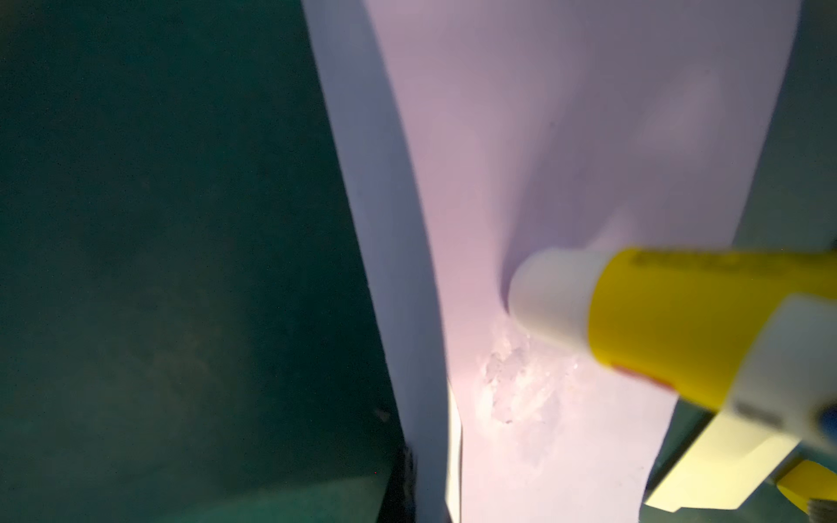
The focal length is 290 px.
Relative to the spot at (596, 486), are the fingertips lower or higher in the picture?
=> higher
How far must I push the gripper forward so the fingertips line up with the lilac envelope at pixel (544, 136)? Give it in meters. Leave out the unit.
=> 0.015
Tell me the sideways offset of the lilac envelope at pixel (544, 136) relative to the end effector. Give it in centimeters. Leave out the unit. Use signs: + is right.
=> 3.1
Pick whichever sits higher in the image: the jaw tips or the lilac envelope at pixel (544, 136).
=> the lilac envelope at pixel (544, 136)
